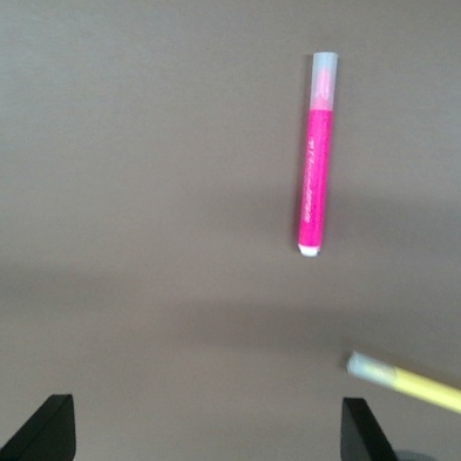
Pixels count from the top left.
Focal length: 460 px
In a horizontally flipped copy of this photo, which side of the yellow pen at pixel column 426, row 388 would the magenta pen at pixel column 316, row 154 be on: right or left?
Right

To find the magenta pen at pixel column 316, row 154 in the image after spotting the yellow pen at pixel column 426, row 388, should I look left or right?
Left

